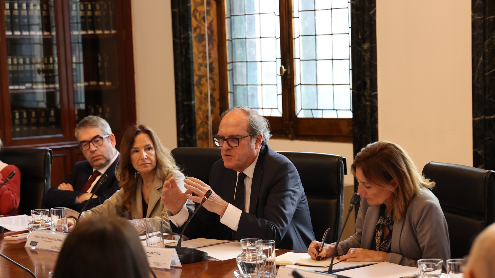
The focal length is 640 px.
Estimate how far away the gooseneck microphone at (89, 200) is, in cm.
358.8
